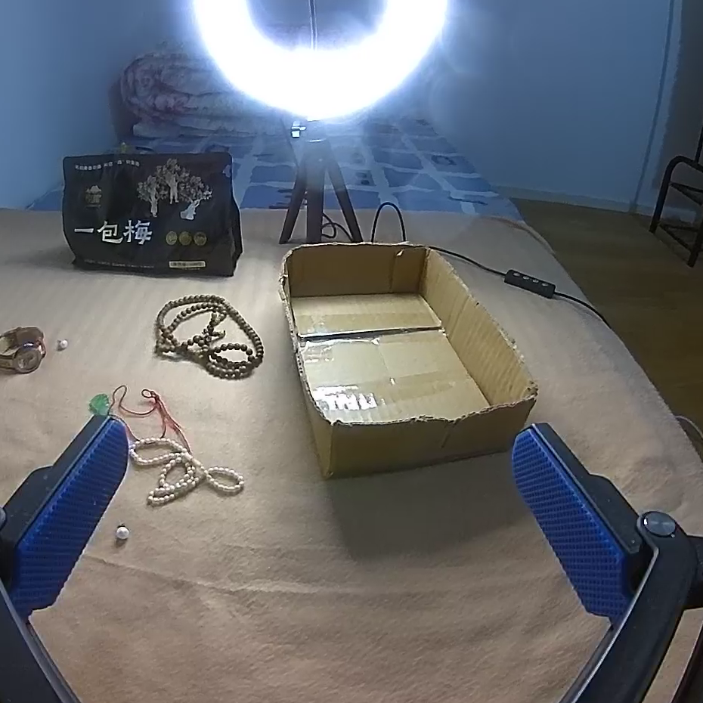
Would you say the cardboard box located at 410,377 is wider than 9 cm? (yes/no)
Yes
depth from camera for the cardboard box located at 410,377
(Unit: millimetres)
419 mm
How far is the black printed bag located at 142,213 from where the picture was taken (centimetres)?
55.8 cm
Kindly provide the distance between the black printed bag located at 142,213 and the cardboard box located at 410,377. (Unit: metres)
0.381 m
